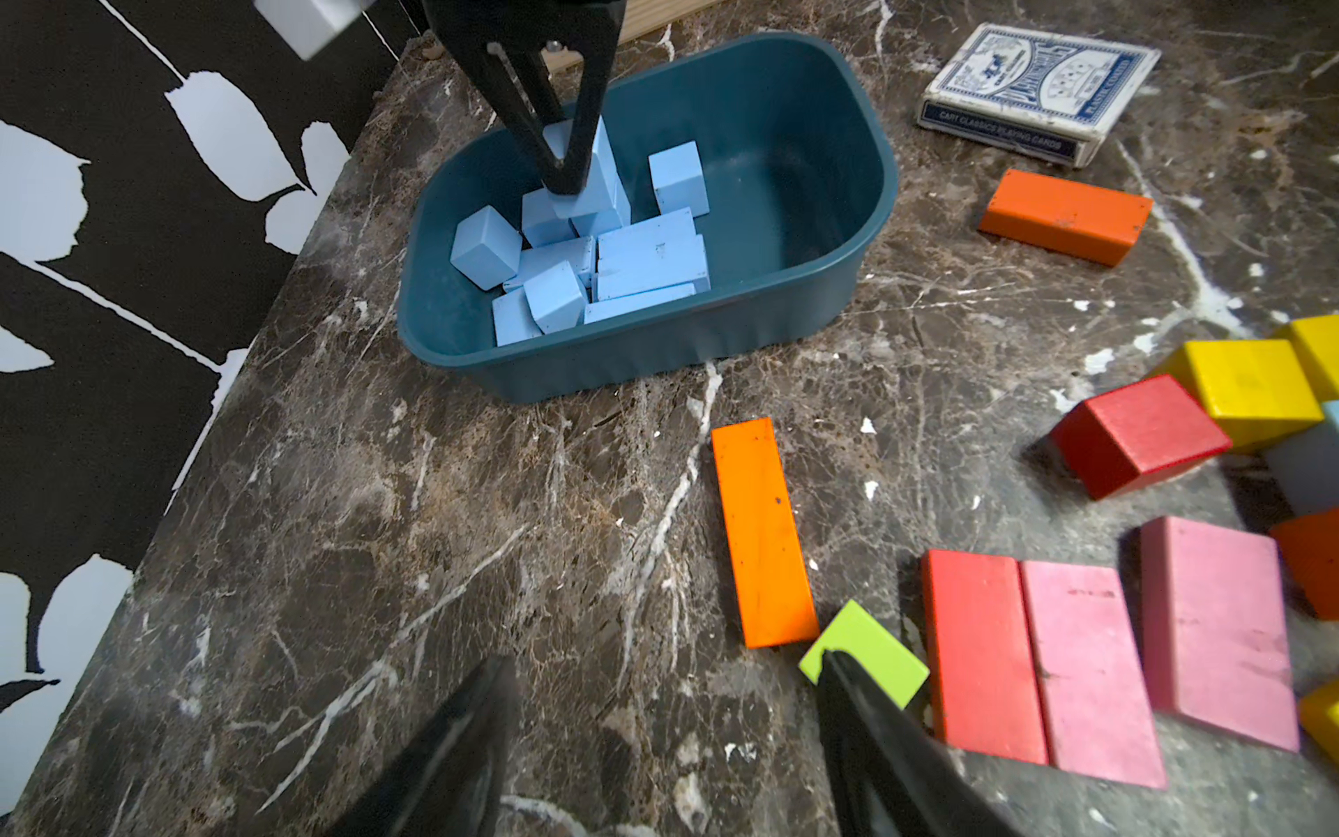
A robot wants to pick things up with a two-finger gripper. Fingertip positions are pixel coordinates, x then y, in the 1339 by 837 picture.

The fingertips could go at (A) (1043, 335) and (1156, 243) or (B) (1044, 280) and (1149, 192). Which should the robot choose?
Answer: B

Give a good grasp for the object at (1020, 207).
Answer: [[971, 198], [1149, 253]]

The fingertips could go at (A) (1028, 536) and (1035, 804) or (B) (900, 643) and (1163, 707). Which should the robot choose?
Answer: A

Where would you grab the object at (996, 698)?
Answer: [[1003, 541], [1048, 797]]

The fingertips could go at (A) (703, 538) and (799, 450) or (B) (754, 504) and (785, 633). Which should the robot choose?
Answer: A

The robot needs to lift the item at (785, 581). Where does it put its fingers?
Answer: [[706, 538], [819, 518]]

